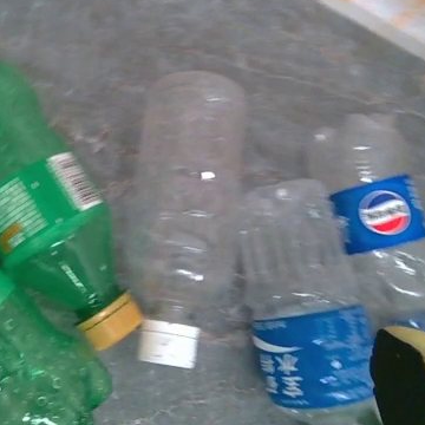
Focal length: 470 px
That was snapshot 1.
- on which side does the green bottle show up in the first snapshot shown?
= left
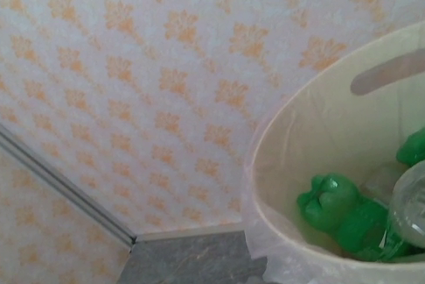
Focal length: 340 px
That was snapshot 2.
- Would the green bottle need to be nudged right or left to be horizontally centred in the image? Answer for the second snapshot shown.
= left
